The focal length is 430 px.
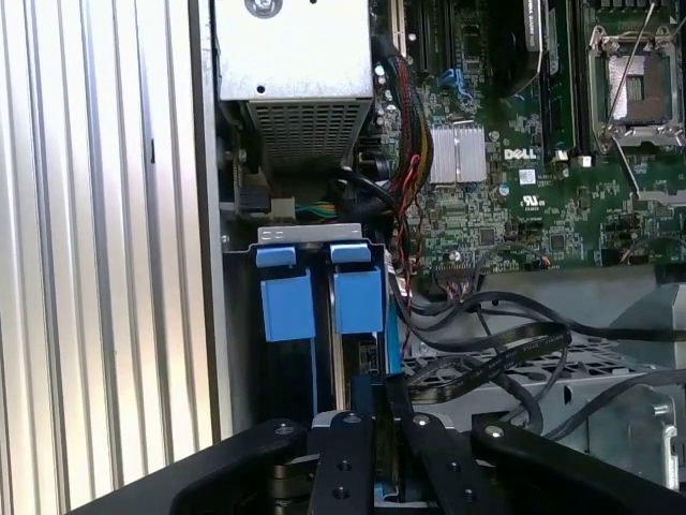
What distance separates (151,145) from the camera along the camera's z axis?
0.324 m

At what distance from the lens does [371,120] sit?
31.3 centimetres

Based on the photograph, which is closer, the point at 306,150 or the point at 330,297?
the point at 330,297

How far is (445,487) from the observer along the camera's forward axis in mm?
79

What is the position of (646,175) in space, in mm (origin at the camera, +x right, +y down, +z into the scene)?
(250, -72, 344)

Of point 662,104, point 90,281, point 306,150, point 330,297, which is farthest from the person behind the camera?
point 662,104

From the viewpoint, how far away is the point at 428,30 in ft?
1.053

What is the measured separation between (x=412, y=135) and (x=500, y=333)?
0.566ft

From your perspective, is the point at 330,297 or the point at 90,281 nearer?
the point at 330,297

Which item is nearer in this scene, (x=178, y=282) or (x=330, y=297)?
(x=330, y=297)

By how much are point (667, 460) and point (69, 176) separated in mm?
406

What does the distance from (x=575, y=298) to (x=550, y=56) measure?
0.192 m

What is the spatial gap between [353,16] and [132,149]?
0.223 m

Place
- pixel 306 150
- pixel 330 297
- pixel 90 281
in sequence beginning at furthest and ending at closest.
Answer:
pixel 90 281, pixel 306 150, pixel 330 297

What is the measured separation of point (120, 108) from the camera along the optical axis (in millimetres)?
322

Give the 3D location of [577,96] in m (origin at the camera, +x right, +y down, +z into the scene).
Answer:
(0.185, -0.132, 0.330)

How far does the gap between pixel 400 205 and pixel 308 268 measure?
3.80 inches

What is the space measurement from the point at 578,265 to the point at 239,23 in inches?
11.96

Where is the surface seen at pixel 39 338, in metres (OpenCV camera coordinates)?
(-0.225, 0.056, 0.311)

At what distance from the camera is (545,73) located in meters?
0.326

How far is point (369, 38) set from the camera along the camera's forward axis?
174 millimetres

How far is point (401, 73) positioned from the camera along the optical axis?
25.1 centimetres

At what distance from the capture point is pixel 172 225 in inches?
12.83
